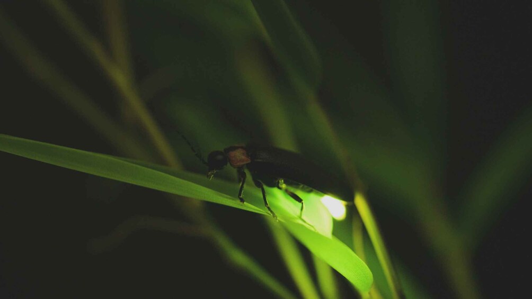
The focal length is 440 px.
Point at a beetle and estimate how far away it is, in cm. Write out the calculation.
Location: (277, 171)
Edge pixels: (181, 135), (354, 190)
Size in the image = √((354 - 181)² + (190 - 135)²) = 182 px
Actual size ≈ 1.7 cm
Depth = focal length × actual size / size in the image = 440 × 1.7 / 182 = 4.1 cm
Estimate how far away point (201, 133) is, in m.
0.05
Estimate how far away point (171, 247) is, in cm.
5.5
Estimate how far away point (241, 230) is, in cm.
5.4
